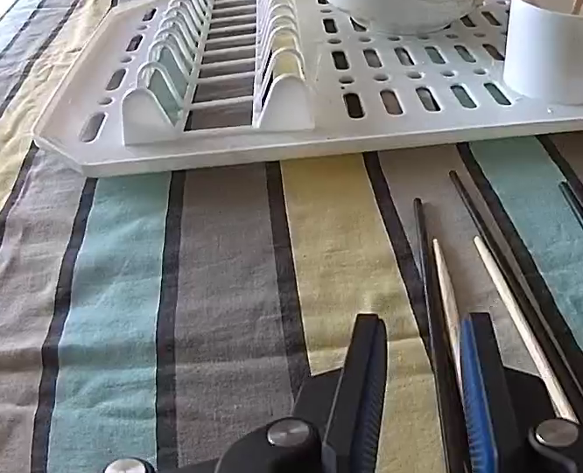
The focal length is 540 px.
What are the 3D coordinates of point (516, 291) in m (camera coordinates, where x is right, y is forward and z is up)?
(0.093, 0.210, -0.024)

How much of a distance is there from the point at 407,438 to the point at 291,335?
6.0 cm

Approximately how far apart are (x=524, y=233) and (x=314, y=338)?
0.364ft

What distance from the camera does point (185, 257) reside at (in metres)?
0.242

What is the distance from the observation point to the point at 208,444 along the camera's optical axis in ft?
0.581

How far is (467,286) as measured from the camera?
21.6cm

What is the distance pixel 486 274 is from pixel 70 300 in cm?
18.4

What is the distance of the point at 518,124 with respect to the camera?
0.877 ft

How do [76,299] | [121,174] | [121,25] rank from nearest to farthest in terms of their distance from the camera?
1. [76,299]
2. [121,174]
3. [121,25]

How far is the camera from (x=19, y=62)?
41.7 cm

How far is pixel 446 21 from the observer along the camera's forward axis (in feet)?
1.172

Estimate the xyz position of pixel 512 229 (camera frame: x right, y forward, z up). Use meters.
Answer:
(0.102, 0.236, 0.002)

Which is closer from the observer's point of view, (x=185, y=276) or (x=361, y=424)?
(x=361, y=424)

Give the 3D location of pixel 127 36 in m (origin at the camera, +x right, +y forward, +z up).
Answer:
(-0.144, 0.413, 0.159)

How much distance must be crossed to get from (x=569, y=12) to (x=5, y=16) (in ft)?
1.888

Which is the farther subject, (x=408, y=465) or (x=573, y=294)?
(x=573, y=294)

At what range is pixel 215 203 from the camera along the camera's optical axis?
265 millimetres

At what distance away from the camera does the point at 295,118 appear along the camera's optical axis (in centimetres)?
28.8

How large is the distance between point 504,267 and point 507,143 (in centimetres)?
9.8

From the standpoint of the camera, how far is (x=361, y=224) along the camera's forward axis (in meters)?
0.247

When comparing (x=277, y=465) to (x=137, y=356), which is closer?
(x=277, y=465)

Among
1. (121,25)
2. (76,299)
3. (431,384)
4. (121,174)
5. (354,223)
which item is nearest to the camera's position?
(431,384)

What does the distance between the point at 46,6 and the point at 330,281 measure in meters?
0.497
